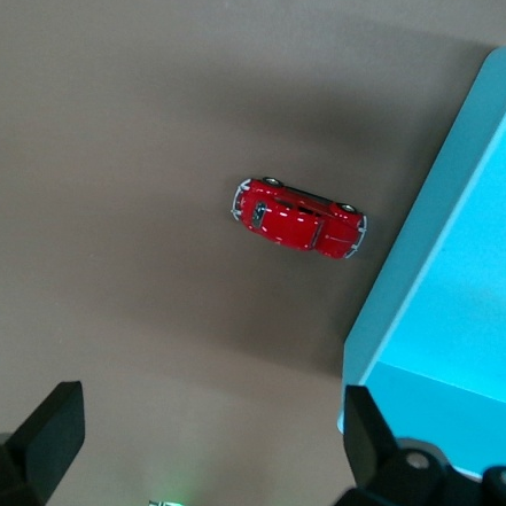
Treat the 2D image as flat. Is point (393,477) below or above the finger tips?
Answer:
below
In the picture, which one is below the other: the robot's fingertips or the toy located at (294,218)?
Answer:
the robot's fingertips
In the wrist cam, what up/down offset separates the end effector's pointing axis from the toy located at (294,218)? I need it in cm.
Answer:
up: 5
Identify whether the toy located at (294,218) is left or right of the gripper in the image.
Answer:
right
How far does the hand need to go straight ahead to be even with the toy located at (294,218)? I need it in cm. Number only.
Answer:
20
